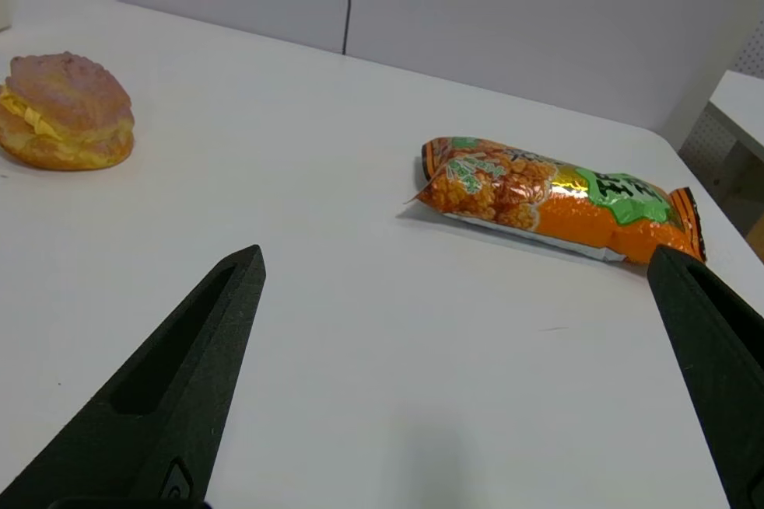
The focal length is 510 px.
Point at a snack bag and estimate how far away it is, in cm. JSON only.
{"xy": [512, 191], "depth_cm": 33.3}
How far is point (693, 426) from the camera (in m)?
0.257
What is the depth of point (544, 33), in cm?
56.0
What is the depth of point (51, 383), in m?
0.203
